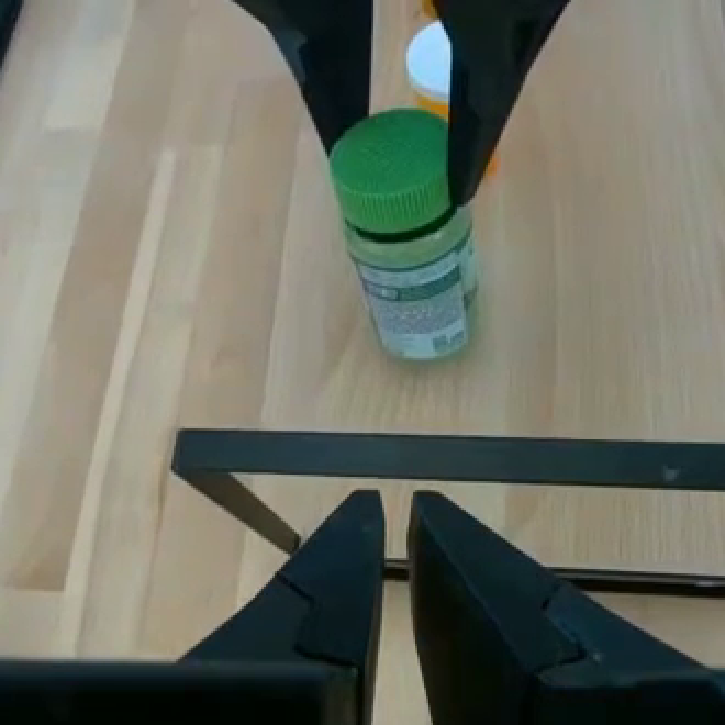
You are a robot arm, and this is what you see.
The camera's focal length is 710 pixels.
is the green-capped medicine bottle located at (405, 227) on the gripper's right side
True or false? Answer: true
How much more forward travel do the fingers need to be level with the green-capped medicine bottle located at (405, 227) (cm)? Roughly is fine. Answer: 15
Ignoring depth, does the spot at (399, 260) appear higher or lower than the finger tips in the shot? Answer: higher
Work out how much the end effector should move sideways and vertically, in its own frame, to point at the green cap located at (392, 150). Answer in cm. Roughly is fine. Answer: right: 1; up: 5
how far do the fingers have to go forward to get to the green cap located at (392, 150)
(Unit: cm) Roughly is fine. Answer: 16
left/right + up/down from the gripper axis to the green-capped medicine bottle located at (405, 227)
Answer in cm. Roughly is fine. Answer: right: 1; up: 3
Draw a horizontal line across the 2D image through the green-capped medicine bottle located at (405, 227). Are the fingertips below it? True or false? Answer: true
